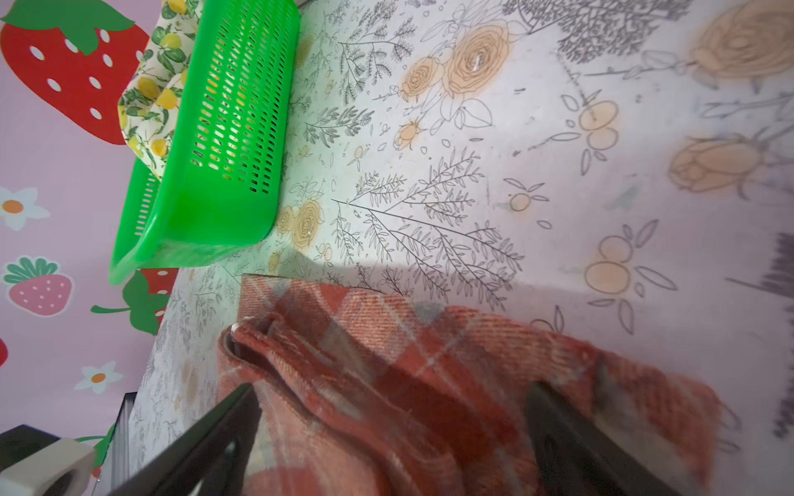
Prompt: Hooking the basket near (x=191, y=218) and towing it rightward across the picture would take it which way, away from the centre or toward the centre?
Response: Toward the centre

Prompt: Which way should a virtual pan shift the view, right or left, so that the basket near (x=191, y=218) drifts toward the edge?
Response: Right

